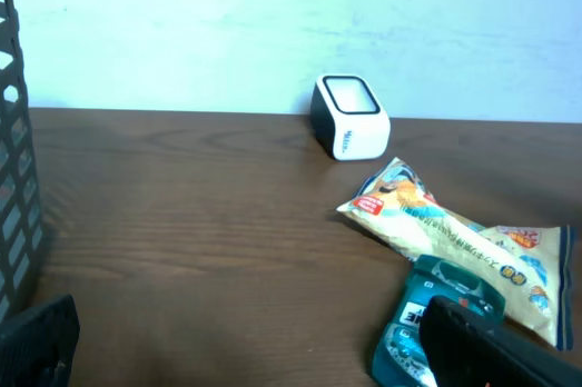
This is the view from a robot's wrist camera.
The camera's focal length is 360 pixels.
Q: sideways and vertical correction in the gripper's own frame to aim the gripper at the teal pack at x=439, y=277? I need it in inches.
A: Right 6.4 inches, then down 5.1 inches.
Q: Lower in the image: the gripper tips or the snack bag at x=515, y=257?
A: The gripper tips.
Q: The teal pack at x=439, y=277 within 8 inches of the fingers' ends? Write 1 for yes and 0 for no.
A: 0
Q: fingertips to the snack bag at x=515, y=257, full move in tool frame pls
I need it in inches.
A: Right 9.5 inches, then down 4.9 inches, then forward 7.5 inches.
